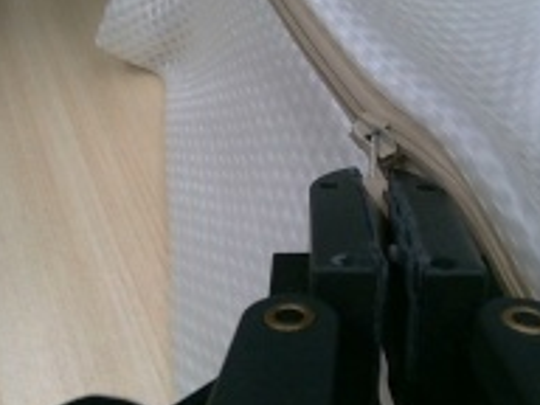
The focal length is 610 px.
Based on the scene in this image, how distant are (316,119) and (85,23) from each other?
0.486 feet

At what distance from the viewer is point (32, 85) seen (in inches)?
8.61

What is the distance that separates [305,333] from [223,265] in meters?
0.083

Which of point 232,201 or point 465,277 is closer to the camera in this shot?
point 465,277

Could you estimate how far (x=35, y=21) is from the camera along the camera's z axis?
0.237 meters

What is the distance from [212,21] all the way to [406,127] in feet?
0.307

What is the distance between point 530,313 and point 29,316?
0.462 ft

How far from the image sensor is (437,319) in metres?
0.071

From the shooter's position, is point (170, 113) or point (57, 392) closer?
point (57, 392)

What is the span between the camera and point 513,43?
0.129 meters

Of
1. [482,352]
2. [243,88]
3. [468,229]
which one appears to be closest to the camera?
[482,352]

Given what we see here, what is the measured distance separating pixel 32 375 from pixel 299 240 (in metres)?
0.086

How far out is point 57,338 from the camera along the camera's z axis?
6.54 inches

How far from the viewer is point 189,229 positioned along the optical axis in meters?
0.169

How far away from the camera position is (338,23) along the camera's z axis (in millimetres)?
101

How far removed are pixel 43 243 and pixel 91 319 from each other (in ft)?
0.100

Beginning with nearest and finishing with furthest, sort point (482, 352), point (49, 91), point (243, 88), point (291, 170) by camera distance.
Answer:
point (482, 352) < point (291, 170) < point (243, 88) < point (49, 91)

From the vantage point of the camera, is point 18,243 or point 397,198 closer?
point 397,198

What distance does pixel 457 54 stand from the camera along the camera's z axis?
0.122 m

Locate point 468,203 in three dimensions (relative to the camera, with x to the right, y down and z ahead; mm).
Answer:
(28, 0, 85)

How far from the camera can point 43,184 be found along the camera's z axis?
0.638 ft

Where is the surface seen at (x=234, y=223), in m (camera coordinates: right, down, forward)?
(-0.008, 0.005, 0.148)

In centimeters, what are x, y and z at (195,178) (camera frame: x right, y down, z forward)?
(-2.0, -0.7, 17.3)
